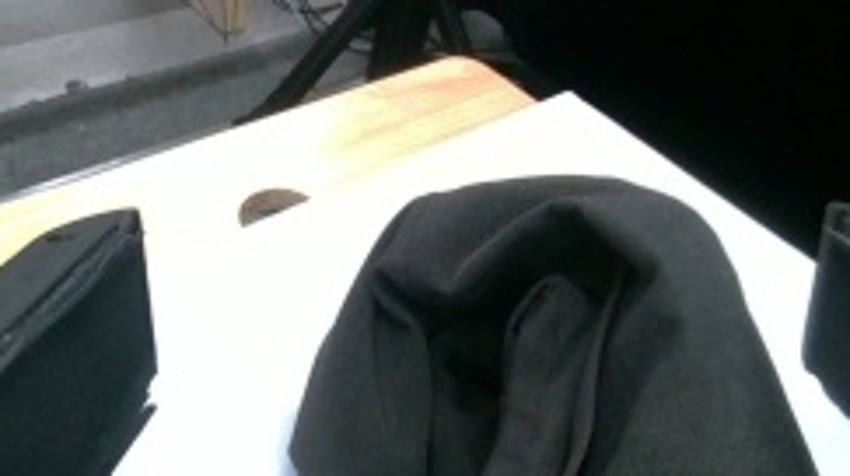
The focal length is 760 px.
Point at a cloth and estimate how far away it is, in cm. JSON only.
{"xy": [561, 390], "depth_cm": 23.0}
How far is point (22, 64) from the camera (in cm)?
146.0
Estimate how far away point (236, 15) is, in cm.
163.4
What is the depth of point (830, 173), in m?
1.16
